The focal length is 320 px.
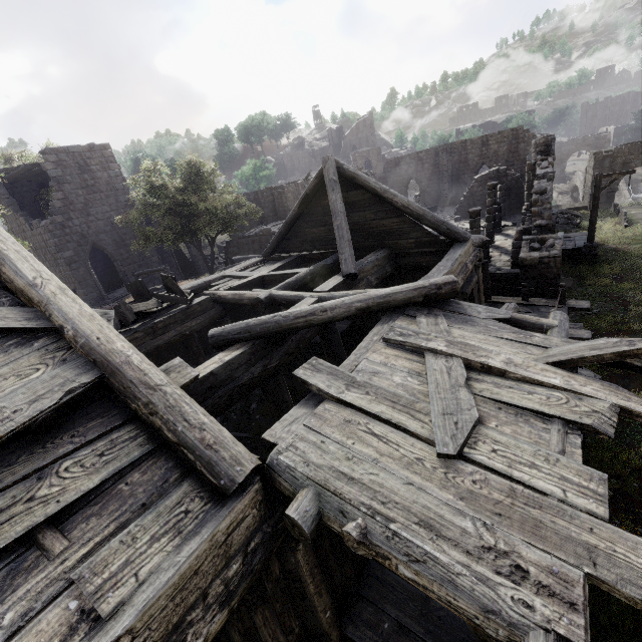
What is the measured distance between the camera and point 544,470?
301 centimetres

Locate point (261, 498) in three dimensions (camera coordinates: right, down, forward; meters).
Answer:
(-0.58, 1.73, 3.13)

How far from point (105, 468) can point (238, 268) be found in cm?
1112

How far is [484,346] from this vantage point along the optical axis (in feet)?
15.9

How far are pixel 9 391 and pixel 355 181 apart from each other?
10.1m

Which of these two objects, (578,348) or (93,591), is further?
(578,348)

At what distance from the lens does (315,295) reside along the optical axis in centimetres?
793

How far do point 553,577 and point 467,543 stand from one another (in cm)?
57

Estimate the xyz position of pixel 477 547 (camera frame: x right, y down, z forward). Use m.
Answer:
(1.24, 1.78, 2.53)

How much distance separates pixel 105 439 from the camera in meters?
3.19

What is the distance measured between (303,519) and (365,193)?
397 inches

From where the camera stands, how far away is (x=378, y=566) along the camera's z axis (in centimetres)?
486

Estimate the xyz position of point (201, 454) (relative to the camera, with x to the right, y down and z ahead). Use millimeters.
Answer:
(-1147, 1282, 3072)

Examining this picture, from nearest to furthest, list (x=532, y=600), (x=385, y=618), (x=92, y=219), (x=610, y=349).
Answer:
(x=532, y=600)
(x=610, y=349)
(x=385, y=618)
(x=92, y=219)

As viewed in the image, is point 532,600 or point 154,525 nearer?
point 532,600

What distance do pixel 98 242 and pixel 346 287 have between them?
20870 millimetres

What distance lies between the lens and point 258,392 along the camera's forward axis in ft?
38.3

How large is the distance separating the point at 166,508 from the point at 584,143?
243ft

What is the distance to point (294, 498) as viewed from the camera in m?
3.14

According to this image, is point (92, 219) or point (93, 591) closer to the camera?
point (93, 591)

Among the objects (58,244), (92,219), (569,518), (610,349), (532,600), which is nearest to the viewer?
(532,600)

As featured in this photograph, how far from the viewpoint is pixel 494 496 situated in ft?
9.34

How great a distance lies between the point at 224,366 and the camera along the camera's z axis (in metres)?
5.67
